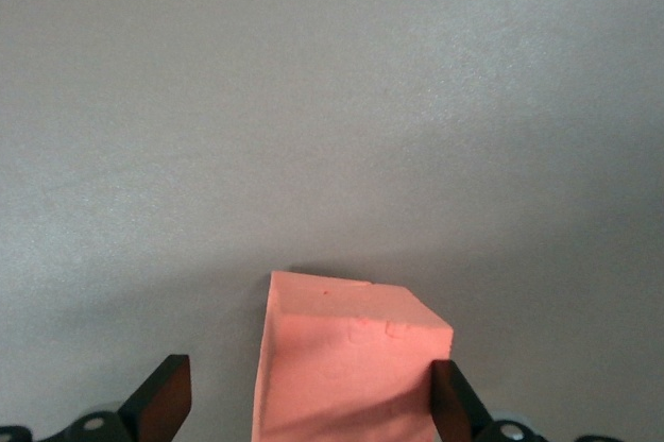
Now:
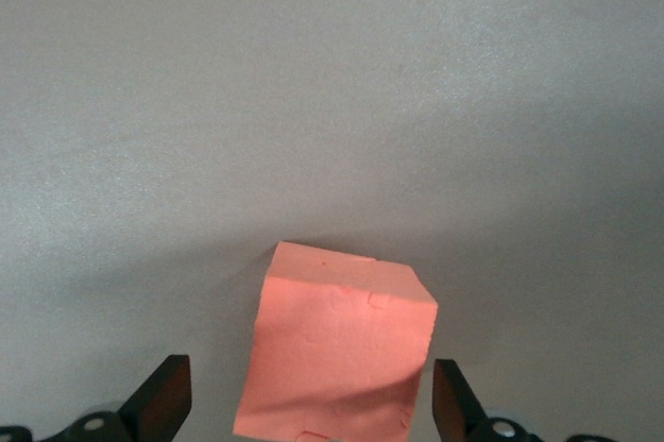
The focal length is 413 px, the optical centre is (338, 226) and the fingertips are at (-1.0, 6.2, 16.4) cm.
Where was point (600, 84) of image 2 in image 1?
[583, 100]
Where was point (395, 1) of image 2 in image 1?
[378, 28]
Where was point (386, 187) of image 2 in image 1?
[376, 209]
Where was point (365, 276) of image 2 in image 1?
[372, 304]
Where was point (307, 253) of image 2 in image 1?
[306, 282]
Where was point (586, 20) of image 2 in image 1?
[565, 40]
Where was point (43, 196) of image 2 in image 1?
[36, 229]
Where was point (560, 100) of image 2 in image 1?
[545, 117]
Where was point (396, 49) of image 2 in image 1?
[381, 74]
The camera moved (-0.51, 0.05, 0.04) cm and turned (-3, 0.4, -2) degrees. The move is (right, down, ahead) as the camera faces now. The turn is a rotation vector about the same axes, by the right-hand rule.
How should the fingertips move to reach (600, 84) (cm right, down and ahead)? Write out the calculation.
Same point in image 1: (583, 100)
Lens distortion: small
Without the rotation = (583, 100) rotated by (3, -0.4, 2) degrees = (588, 85)
Parallax in x = 588 − 600 = -12 px
Pixels from centre = 588 − 338 = 250 px
Depth = (focal length × move right − pixels from centre × move ahead) / parallax = (413 × (-0.51) − 250 × 0.04) / (-12) = (-210.63 − 10) / (-12) = -220.63 / (-12) = 18.4 cm
Right of the camera ≈ 11.9 cm
Down from the camera ≈ -6.4 cm
From the fingertips = (right, down, depth) − fingertips = (11.9, -6.4, 18.4) − (-1.0, 6.2, 16.4) = (12.9, -12.6, 2.0) cm
If I closed now, would that point be between the fingertips? no
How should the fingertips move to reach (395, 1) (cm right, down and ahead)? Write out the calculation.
Same point in image 1: (378, 28)
Lens distortion: small, but the point shifts too little to triangulate reliably
Depth by eye ≈ 17.6 cm
Right of the camera = (x − centre x) × depth / focal length = (395 − 338) × 17.6 / 413 = 2.4 cm
Down from the camera = (y − centre y) × depth / focal length = (1 − 226) × 17.6 / 413 = -9.6 cm
From the fingertips = (right, down, depth) − fingertips = (2.4, -9.6, 17.6) − (-1.0, 6.2, 16.4) = (3.4, -15.8, 1.2) cm
If I closed now, would that point be between the fingertips? no
